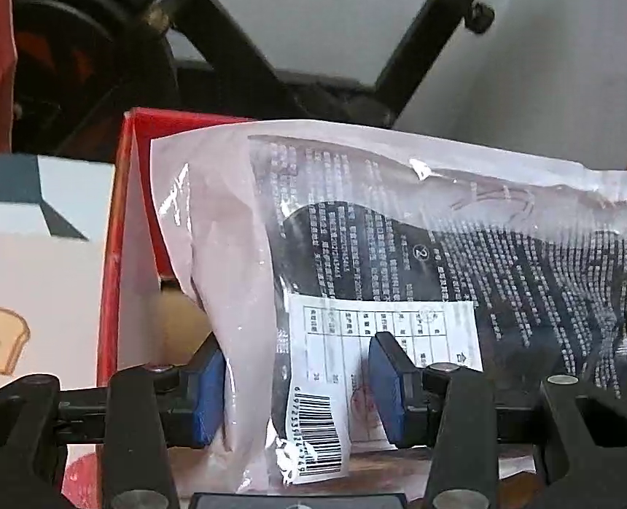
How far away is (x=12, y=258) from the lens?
0.32 metres

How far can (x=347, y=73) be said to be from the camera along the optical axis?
1.10 metres

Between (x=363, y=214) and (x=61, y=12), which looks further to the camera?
(x=61, y=12)

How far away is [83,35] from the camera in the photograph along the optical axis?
27.61 inches

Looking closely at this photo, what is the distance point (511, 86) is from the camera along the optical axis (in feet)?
3.36

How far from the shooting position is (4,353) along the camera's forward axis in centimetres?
27.0

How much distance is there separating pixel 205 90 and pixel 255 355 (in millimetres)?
765

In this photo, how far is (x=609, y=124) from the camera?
732 millimetres

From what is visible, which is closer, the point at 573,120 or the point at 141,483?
the point at 141,483

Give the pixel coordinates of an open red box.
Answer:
[136, 189]

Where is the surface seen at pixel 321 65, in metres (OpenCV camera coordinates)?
(0.017, -0.391, 1.086)

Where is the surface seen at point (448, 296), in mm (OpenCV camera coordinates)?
(44, 14, 175)

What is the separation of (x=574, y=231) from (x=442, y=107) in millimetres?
1074

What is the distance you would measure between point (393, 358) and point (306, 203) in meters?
0.07

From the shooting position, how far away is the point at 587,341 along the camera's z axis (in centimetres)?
18.4

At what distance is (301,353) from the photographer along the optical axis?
0.14 m

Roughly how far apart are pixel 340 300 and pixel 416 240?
40mm

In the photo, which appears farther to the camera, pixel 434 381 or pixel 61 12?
pixel 61 12
